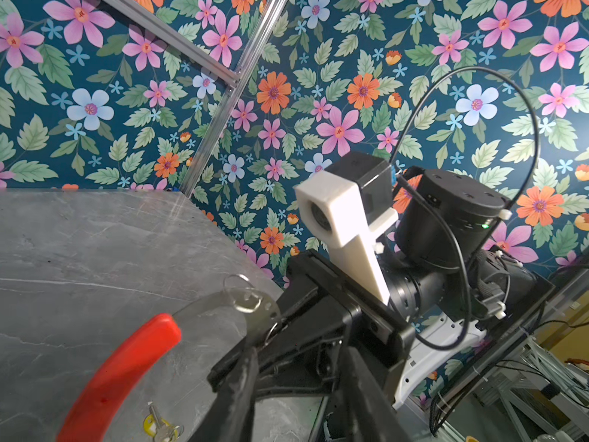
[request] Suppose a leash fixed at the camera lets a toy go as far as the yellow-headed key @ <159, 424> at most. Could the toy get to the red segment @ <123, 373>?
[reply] yes
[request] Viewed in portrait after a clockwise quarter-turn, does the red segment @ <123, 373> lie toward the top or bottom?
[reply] top
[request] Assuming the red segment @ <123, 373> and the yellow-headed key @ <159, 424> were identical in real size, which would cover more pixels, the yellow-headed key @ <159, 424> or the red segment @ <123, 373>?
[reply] the red segment
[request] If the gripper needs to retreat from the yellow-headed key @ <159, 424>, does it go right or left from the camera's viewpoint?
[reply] right
